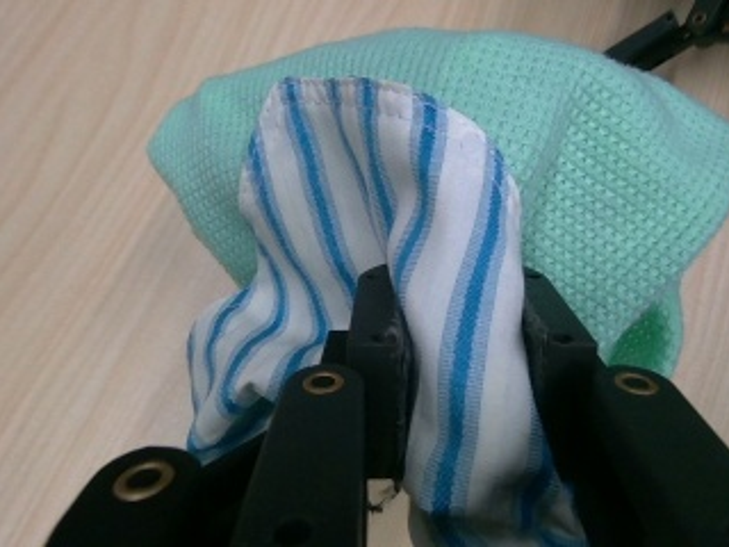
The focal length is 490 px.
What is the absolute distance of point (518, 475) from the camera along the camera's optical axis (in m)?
0.077

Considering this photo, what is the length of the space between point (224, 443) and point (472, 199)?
82mm

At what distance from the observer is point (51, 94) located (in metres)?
0.245

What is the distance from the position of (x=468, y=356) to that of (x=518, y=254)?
2.0 cm

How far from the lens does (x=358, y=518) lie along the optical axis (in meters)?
0.050

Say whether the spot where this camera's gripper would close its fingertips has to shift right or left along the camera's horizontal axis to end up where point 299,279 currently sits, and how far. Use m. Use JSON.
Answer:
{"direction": "left", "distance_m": 0.035}

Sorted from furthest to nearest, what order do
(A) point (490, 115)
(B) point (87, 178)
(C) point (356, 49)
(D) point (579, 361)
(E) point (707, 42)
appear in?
(B) point (87, 178)
(E) point (707, 42)
(C) point (356, 49)
(A) point (490, 115)
(D) point (579, 361)

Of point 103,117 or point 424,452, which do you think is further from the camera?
point 103,117

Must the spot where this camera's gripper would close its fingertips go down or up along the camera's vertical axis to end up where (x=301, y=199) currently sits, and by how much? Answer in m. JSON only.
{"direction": "up", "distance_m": 0.022}

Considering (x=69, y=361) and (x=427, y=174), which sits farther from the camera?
(x=69, y=361)

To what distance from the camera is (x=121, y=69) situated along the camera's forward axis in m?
0.248

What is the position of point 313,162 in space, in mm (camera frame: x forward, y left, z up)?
(100, 10, 22)

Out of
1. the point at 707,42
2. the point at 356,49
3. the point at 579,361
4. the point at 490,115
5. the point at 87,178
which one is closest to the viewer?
the point at 579,361

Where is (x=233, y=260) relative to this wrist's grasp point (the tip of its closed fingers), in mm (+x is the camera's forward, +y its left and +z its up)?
(31, 56, 10)

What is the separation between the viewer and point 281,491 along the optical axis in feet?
0.174

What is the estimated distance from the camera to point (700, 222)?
93 mm

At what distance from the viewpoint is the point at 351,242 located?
10.8 cm

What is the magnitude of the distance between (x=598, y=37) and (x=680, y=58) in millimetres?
44

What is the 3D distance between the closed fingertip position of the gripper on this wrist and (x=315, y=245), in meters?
0.033

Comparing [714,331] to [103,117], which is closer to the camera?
[714,331]

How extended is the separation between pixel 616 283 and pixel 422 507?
58 mm

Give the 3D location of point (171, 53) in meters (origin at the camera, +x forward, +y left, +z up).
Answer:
(0.250, 0.094, 0.109)

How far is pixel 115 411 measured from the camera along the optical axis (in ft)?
0.665

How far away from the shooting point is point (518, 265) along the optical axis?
8.4 centimetres

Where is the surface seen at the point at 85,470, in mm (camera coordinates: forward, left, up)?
(197, 106, -76)

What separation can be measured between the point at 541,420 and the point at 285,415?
4.1 centimetres

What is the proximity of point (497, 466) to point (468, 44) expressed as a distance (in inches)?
3.44
